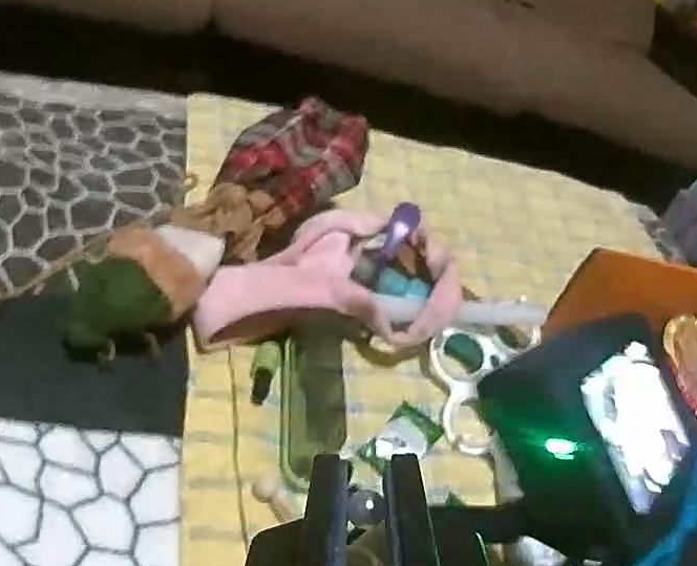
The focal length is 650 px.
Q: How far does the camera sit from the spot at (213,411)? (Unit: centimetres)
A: 34.5 centimetres
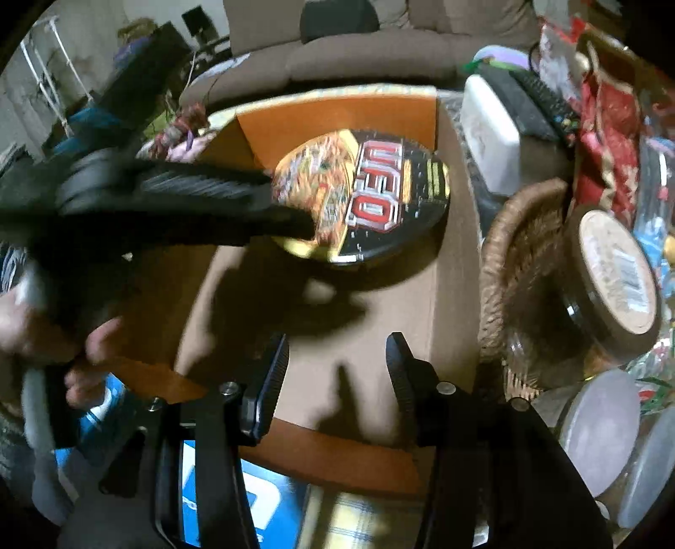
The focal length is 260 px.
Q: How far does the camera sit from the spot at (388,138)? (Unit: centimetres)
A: 22.8 centimetres
